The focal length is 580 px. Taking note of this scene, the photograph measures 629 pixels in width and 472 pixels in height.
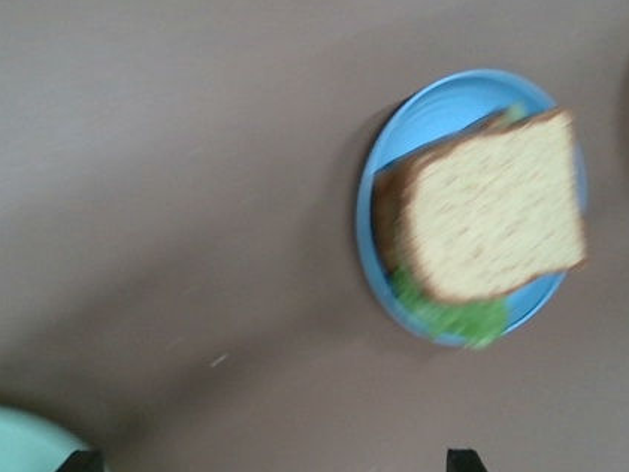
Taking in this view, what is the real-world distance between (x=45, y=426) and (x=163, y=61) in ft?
0.733

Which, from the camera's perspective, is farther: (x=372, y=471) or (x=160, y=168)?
(x=372, y=471)

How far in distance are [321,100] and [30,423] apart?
26.5cm

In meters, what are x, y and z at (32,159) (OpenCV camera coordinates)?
(-0.159, -0.043, 0.324)

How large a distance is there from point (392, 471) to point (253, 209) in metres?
0.234

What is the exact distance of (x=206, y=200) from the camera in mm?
367

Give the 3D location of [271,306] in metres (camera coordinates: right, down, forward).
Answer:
(-0.029, 0.048, 0.393)

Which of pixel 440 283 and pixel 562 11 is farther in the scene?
pixel 562 11

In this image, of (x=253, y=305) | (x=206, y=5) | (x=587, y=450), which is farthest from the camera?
(x=587, y=450)

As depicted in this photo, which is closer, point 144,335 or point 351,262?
point 144,335

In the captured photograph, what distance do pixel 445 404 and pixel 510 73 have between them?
0.265m

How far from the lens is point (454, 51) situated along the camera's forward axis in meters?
0.428

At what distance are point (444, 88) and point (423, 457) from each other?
0.935 ft

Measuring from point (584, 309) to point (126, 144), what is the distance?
1.334ft

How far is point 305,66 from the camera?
384 millimetres

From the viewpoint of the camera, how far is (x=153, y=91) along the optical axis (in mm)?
347

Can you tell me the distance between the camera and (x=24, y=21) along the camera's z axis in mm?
315

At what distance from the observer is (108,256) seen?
0.346 meters

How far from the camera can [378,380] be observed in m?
0.433

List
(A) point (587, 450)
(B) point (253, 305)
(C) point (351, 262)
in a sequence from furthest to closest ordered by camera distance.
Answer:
1. (A) point (587, 450)
2. (C) point (351, 262)
3. (B) point (253, 305)

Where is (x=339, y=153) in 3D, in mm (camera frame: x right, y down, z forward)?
(17, -57, 401)

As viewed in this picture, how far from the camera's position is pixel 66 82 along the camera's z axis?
32.7cm

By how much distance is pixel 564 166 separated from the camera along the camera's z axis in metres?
0.400
